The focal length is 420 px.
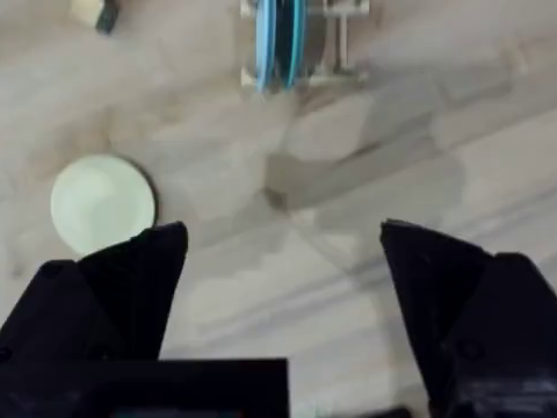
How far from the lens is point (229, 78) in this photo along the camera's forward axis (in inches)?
17.31

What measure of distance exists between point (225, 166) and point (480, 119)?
265 millimetres

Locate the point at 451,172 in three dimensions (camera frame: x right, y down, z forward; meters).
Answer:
(0.178, -0.038, 0.434)

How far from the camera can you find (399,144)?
0.434 metres

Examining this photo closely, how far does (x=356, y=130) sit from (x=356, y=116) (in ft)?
0.046

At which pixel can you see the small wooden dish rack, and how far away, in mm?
(340, 42), 422 mm

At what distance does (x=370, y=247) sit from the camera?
449 millimetres

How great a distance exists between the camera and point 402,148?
0.435 m

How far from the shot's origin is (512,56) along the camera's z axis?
41.7 cm

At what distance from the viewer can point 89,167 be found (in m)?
0.461

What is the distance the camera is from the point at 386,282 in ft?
1.482

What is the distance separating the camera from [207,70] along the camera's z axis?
0.441 meters

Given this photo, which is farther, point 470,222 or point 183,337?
point 183,337

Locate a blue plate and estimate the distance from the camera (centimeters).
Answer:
(267, 42), 32.9 centimeters

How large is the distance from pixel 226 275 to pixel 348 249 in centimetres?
13.5

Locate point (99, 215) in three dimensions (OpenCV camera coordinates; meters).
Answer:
(-0.196, 0.007, 0.465)

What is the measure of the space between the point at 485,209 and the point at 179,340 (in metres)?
0.358

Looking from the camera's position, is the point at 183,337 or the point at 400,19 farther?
the point at 183,337

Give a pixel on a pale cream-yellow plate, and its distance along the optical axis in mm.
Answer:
(103,203), 463 mm
